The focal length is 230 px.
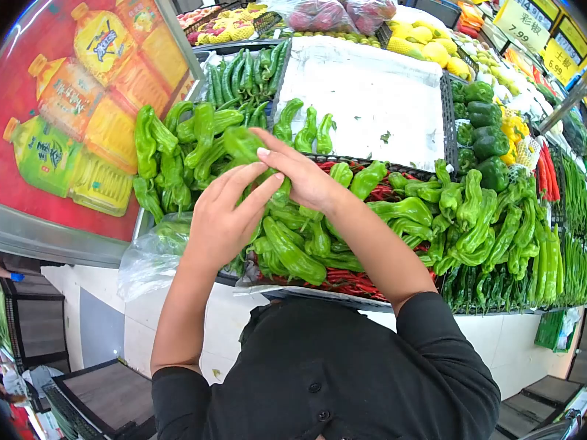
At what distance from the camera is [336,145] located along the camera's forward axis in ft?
1.994

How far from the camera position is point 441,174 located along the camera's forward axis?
1.386 feet

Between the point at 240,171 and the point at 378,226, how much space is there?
7.67 inches

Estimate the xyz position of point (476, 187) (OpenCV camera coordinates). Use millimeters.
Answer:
(374, -70, 350)

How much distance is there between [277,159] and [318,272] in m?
0.292

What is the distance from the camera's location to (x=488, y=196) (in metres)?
0.362

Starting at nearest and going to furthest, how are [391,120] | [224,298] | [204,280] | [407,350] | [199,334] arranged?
[407,350]
[204,280]
[199,334]
[391,120]
[224,298]

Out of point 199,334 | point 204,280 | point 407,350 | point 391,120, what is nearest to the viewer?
point 407,350

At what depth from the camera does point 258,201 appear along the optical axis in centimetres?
24.5

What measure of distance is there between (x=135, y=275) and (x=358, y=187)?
472mm

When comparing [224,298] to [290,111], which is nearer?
[290,111]

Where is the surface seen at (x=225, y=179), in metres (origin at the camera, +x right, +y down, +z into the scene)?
(-0.077, -0.046, 0.247)

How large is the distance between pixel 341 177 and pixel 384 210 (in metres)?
0.106

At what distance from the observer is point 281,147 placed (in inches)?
11.42

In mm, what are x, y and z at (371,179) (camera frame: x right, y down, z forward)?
(163, -85, 452)

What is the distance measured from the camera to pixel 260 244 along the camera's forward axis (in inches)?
18.87

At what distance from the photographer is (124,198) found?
1.257 feet

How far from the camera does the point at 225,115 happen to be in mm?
472

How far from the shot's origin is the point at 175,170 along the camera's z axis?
1.255ft

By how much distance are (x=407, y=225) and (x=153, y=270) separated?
0.497 metres

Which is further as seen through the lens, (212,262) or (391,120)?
(391,120)

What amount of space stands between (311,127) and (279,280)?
423 mm

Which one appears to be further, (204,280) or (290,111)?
(290,111)
